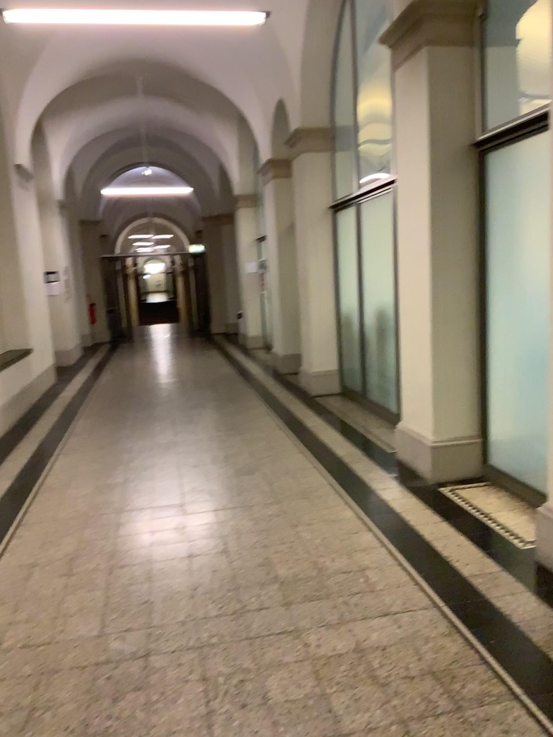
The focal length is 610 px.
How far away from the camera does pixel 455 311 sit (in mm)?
4016

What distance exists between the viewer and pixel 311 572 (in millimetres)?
2959

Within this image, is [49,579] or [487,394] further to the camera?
[487,394]

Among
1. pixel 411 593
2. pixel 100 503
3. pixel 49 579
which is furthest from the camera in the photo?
pixel 100 503

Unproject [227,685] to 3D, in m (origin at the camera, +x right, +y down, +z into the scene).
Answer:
(-0.17, 1.16, 2.18)

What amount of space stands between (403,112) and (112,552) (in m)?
3.40

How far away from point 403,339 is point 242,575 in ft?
7.61

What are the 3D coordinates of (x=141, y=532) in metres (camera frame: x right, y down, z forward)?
(-0.77, 0.99, 3.52)

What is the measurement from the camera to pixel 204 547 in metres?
3.29

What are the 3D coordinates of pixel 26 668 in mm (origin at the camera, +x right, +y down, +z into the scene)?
(-952, 1175, 2342)

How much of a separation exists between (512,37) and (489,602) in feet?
10.5

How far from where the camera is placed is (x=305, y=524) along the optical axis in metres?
3.54

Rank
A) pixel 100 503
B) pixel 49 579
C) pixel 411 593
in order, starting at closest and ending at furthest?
1. pixel 411 593
2. pixel 49 579
3. pixel 100 503

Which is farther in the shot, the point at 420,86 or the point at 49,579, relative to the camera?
the point at 420,86

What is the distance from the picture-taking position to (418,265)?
425cm

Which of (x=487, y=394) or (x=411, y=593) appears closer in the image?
(x=411, y=593)

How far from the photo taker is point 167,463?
479 cm

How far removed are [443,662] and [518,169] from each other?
2.92 metres

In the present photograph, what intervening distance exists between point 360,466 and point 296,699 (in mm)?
2481

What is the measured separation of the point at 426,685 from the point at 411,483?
202 cm

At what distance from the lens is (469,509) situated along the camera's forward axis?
3.62 metres

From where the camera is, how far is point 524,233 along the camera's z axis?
148 inches

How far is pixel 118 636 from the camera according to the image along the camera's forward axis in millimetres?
2520
